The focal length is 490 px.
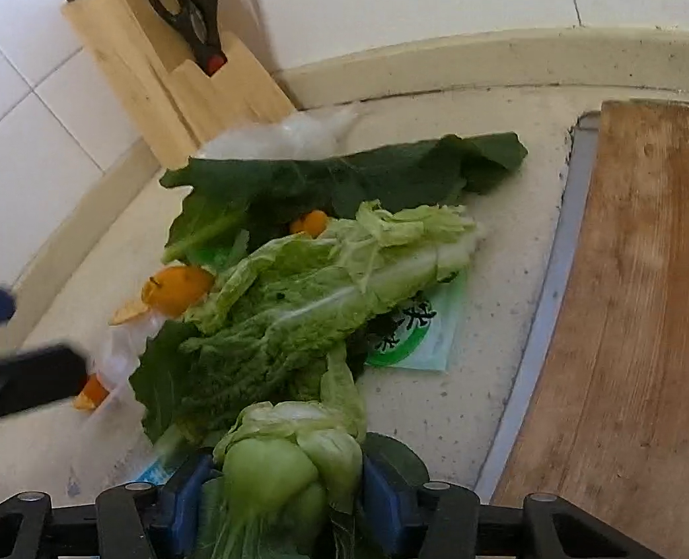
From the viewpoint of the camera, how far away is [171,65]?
352 millimetres

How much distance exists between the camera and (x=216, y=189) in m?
0.277

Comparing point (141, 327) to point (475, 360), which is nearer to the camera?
point (475, 360)

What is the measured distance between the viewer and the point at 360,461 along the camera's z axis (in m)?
0.116

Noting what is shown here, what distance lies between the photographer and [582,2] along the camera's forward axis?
27.2 centimetres

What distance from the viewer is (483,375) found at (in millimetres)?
199

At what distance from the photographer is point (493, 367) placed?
19.9 centimetres

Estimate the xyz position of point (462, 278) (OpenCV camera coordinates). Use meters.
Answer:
(0.057, -0.002, 0.236)

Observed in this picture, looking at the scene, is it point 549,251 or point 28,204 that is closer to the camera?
point 549,251

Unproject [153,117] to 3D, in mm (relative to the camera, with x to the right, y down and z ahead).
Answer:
(-173, -157, 424)

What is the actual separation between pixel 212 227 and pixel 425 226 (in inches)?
5.29

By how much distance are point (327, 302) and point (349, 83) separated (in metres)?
0.270

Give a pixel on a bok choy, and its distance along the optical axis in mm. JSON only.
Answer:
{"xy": [285, 474], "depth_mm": 107}

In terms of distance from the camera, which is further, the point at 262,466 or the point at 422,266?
the point at 422,266

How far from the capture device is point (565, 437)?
0.144 m

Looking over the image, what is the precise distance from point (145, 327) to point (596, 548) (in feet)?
0.829

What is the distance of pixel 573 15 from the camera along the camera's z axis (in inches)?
11.19

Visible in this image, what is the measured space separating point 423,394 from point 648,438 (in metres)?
0.098
